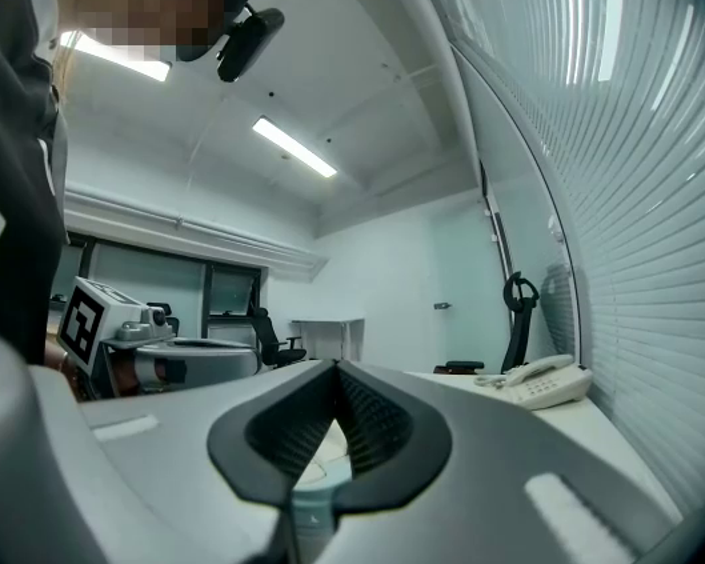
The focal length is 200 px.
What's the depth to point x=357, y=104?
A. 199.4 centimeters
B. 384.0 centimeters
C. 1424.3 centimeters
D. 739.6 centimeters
A.
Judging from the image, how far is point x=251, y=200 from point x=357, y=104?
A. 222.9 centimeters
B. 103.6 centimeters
A.
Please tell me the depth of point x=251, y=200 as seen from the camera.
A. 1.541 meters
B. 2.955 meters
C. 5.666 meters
B.
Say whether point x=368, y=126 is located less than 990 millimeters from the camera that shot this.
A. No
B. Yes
A.
